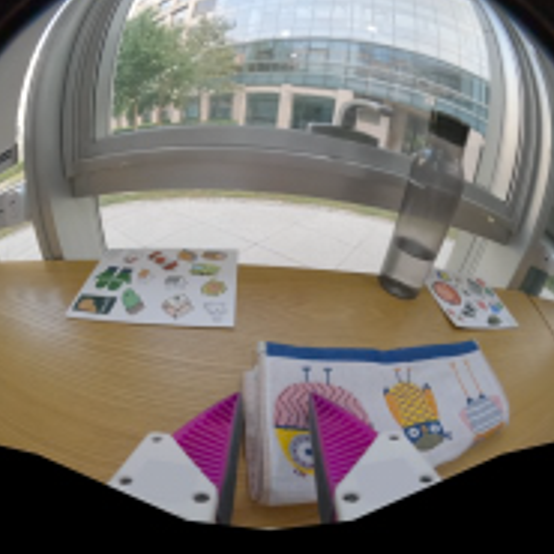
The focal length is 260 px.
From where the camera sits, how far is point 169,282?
0.304 meters

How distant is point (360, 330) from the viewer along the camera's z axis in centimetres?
27.6

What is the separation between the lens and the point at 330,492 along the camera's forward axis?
61 millimetres

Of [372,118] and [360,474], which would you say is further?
[372,118]

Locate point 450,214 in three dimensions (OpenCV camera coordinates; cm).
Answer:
(21.1, -8.0, 26.0)

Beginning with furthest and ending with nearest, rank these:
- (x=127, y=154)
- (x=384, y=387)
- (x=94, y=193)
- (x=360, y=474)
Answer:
(x=94, y=193)
(x=127, y=154)
(x=384, y=387)
(x=360, y=474)

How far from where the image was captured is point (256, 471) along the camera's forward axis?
0.140 meters

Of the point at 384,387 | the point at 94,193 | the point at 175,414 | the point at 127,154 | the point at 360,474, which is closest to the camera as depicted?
the point at 360,474

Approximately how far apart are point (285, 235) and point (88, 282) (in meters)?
0.600

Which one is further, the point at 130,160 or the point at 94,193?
the point at 94,193

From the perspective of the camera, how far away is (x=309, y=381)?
20.0cm

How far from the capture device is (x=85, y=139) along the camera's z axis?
282 millimetres

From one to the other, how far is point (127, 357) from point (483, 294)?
56.1 cm

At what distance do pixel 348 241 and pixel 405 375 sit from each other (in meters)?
0.633

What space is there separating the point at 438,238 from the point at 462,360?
151 mm

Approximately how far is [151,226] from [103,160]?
48.2 centimetres

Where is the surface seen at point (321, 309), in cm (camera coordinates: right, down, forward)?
(5.2, 3.7, 29.7)

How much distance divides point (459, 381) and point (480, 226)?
36.6 cm

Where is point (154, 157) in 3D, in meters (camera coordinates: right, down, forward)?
(-0.169, -0.170, 0.309)

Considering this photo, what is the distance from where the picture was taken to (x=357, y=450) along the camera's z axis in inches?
3.36

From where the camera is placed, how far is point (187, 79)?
0.995ft

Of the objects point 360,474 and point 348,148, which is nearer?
point 360,474

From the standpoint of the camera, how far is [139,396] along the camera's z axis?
18.0 centimetres
